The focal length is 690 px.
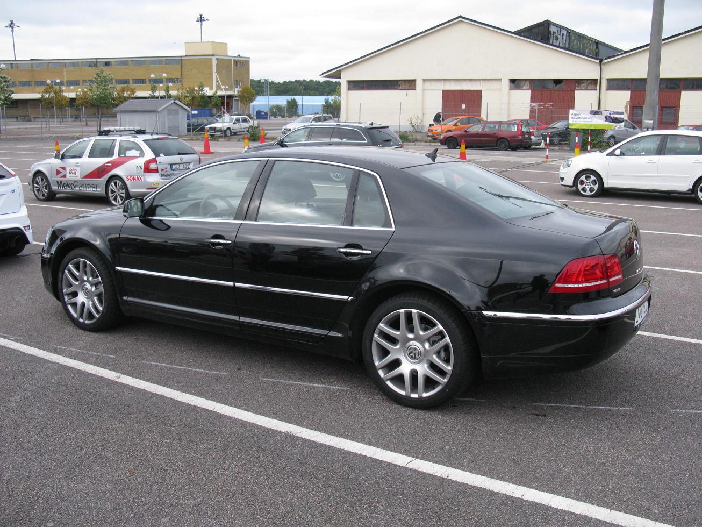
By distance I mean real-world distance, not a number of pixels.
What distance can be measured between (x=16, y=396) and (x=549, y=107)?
4556 cm

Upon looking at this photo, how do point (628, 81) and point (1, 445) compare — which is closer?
point (1, 445)

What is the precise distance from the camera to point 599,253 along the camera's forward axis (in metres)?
4.03

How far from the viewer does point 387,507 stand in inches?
129

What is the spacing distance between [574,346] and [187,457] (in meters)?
2.24

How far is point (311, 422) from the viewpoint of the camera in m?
4.18

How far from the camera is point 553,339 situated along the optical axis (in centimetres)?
395

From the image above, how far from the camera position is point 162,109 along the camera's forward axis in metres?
40.5

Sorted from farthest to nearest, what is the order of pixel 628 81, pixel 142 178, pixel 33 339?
pixel 628 81
pixel 142 178
pixel 33 339

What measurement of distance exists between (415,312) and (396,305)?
0.41 feet

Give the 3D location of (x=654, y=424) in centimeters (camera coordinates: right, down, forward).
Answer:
(181, 96, 413)

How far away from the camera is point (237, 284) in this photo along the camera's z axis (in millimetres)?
4902

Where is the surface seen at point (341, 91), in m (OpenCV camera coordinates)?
(-0.70, -12.71, 51.31)

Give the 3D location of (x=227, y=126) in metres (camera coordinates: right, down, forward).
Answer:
(-8.58, -9.52, 48.25)

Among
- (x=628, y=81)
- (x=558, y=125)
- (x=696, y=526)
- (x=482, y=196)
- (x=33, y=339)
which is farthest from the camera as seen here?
(x=628, y=81)

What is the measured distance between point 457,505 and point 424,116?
47783mm

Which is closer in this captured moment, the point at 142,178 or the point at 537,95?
the point at 142,178

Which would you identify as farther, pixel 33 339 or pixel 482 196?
pixel 33 339

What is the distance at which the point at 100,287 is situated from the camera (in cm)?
579

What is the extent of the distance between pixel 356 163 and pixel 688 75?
4483 centimetres

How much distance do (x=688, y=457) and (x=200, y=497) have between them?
257 centimetres

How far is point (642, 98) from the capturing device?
145ft

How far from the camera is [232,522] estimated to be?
3.16m
